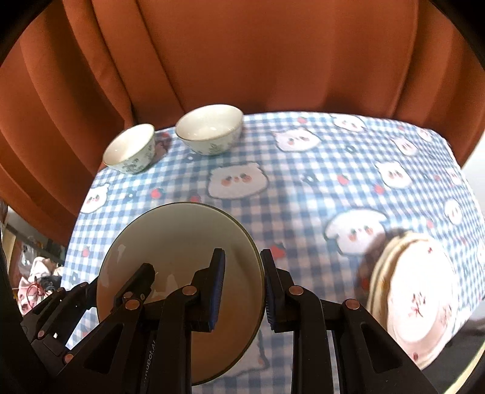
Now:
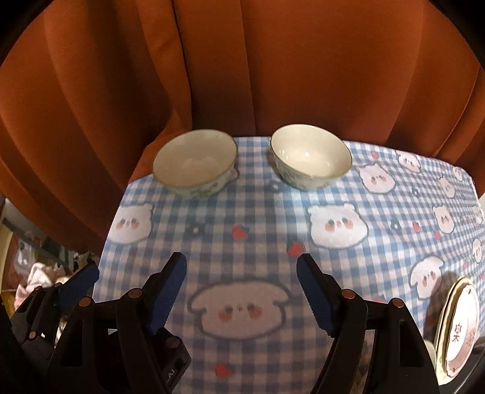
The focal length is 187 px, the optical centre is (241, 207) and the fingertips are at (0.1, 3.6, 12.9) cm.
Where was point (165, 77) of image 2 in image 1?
[109, 93]
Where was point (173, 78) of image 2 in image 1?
[113, 94]
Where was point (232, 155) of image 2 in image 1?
[151, 139]
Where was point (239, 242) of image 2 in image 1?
[155, 199]
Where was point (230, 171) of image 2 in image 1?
[147, 149]
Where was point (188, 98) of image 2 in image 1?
[128, 106]
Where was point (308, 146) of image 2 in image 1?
[211, 122]
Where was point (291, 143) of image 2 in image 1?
[199, 122]
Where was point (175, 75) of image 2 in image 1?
[114, 91]
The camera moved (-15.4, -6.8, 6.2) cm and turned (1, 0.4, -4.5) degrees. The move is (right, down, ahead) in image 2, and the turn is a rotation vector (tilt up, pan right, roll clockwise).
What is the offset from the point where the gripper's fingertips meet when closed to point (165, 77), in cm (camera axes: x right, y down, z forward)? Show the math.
Match in image 1: (109, 93)
Lens distortion: too large to triangulate
Depth by eye ~ 20.9 cm
Right of the camera ~ -11.1 cm
Down from the camera ~ -19.3 cm
Offset = (right, down, depth) - fingertips = (-11.1, -19.3, 20.9) - (0.1, 3.6, 12.9) = (-11.2, -22.9, 8.0) cm
Between the fingers? no
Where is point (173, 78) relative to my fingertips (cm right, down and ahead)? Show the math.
Match in image 1: (113, 94)
Lens distortion: too large to triangulate
Depth by eye ~ 21.5 cm
Right of the camera ~ -10.1 cm
Down from the camera ~ -19.2 cm
Offset = (right, down, depth) - fingertips = (-10.1, -19.2, 21.5) - (0.1, 3.6, 12.9) = (-10.2, -22.8, 8.6) cm
Between the fingers? no
